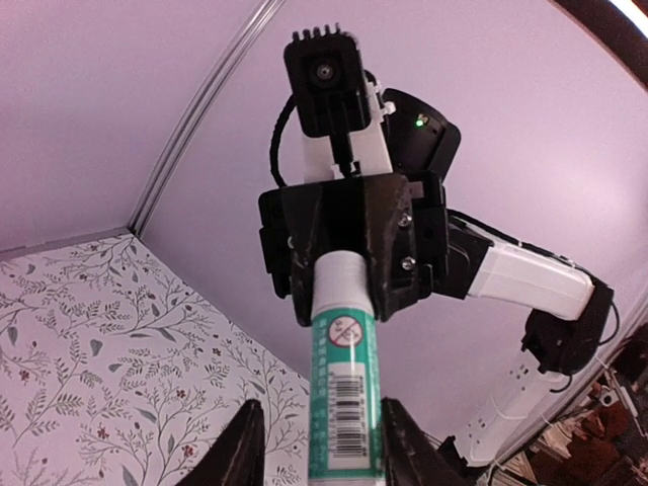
From the camera, how far is the surface at (117, 373)?
[A] 37.4 centimetres
[B] 66.0 centimetres
Answer: A
Let me know the depth of the surface at (356, 35).
[A] 30.4 centimetres
[B] 214.5 centimetres
[C] 111.8 centimetres
[D] 58.3 centimetres
Answer: D
the depth at the surface at (448, 69)?
[A] 56.1 centimetres
[B] 102.1 centimetres
Answer: A
Please tell me the depth of the surface at (111, 354) as seen from the camera.
[A] 39.0 centimetres
[B] 15.3 centimetres
[C] 24.4 centimetres
[D] 62.2 centimetres
Answer: A
